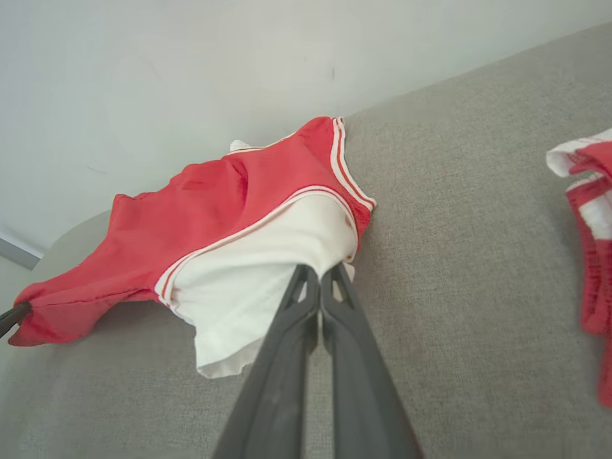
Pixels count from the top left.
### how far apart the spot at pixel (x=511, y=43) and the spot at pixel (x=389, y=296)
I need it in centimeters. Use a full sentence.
In the real scene, the spot at pixel (x=511, y=43) and the spot at pixel (x=389, y=296) are separated by 43.5 centimeters, point to point.

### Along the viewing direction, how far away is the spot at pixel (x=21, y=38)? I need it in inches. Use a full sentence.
The spot at pixel (x=21, y=38) sits 19.7 inches from the camera.

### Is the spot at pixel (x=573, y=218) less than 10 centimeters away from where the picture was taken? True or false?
false

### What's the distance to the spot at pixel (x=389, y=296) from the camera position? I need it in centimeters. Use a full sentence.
From the viewpoint of this photo, the spot at pixel (x=389, y=296) is 19.7 centimeters away.

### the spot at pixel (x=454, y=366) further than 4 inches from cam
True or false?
true

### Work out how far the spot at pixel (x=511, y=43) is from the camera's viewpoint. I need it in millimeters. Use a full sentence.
Looking through the camera, the spot at pixel (x=511, y=43) is about 405 millimeters away.

